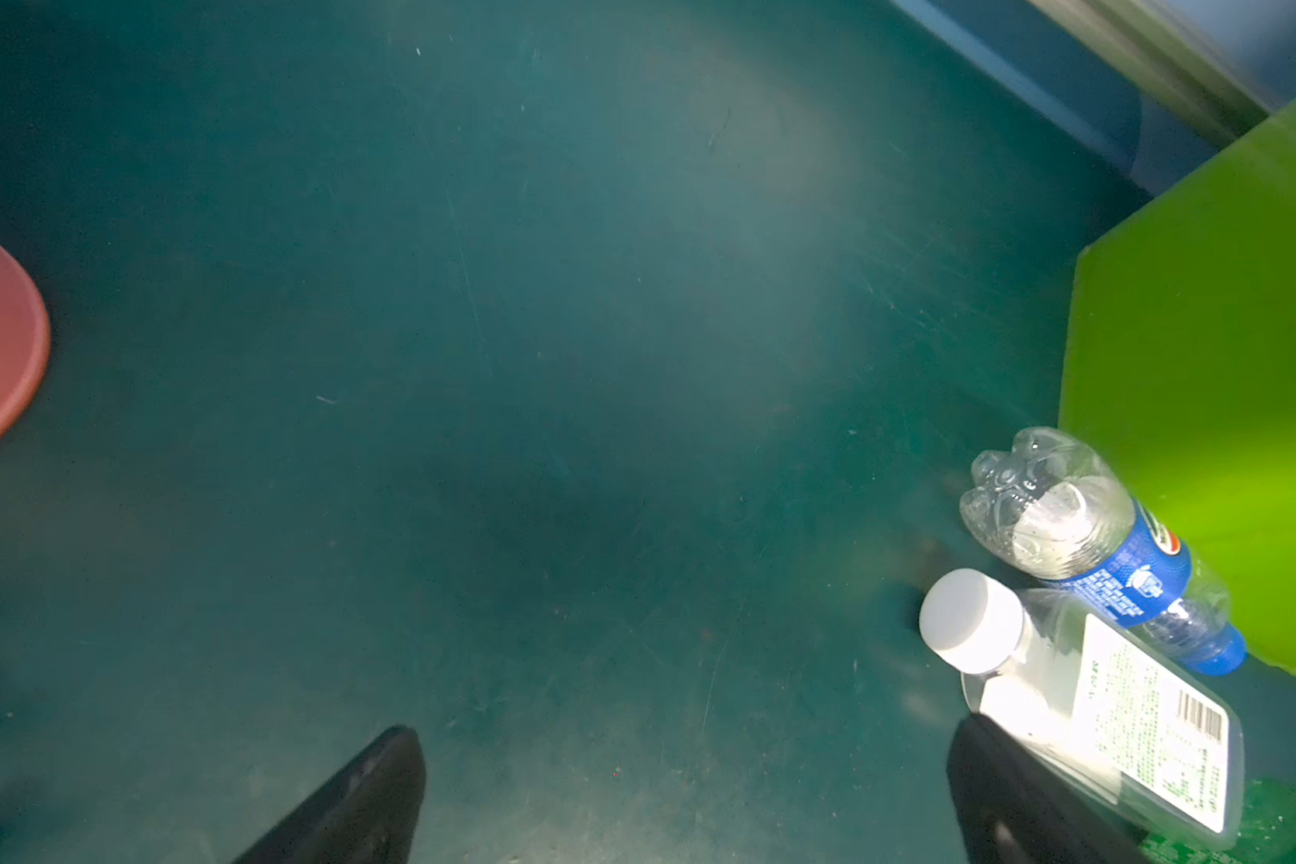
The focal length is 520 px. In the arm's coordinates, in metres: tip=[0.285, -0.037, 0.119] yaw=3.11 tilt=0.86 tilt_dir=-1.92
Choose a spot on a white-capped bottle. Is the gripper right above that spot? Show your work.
White-capped bottle: pixel (1092, 700)
Spot straight below the gripper: (574, 688)
Offset right in the image ≈ 0.208 m
Offset up in the image ≈ -0.009 m
Image right, in the arm's axes = (cos(yaw), sin(yaw)) = (cos(3.11), sin(3.11)) = (-1.000, 0.032)
Image up, in the arm's axes = (-sin(yaw), cos(yaw)) = (-0.032, -1.000)
Move = offset right * image right + offset up * image up = 0.208 * (-1.000, 0.032) + (-0.009) * (-0.032, -1.000) = (-0.208, 0.016) m
Target = tip + move = (0.285, -0.037) + (-0.208, 0.016) = (0.077, -0.021) m
Length of the move = sqrt((-0.208)^2 + 0.016^2) = 0.209 m
Lined up (within 0.02 m)? 0.209 >= 0.02, so no
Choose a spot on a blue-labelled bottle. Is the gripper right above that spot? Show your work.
Blue-labelled bottle: pixel (1051, 509)
Spot straight below the gripper: (574, 688)
Offset right in the image ≈ 0.199 m
Offset up in the image ≈ 0.063 m
Image right, in the arm's axes = (cos(yaw), sin(yaw)) = (cos(3.11), sin(3.11)) = (-1.000, 0.032)
Image up, in the arm's axes = (-sin(yaw), cos(yaw)) = (-0.032, -1.000)
Move = offset right * image right + offset up * image up = 0.199 * (-1.000, 0.032) + 0.063 * (-0.032, -1.000) = (-0.201, -0.057) m
Target = tip + move = (0.285, -0.037) + (-0.201, -0.057) = (0.084, -0.094) m
Length of the move = sqrt((-0.201)^2 + (-0.057)^2) = 0.209 m
Lined up (within 0.02 m)? 0.209 >= 0.02, so no
